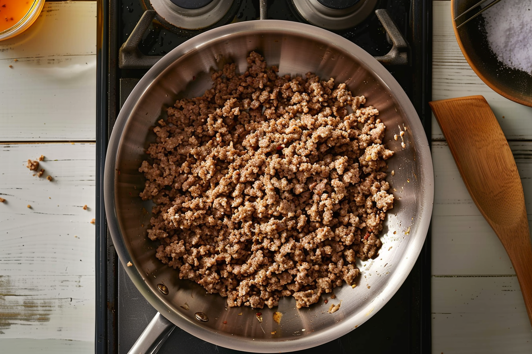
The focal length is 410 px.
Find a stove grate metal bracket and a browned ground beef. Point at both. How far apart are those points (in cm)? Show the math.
Stove grate metal bracket: pixel (148, 61), depth ≈ 38.3 cm
Browned ground beef: pixel (267, 186), depth ≈ 37.2 cm
Difference in the image plane ≈ 16.0 cm
Depth difference = 38.3 − 37.2 = 1.1 cm
Distance = √(difference in the image plane² + depth difference²) = √(16.0² + 1.1²) = 16.0 cm
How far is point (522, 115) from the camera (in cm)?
41.3
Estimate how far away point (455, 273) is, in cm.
40.7
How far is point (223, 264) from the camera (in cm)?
38.3
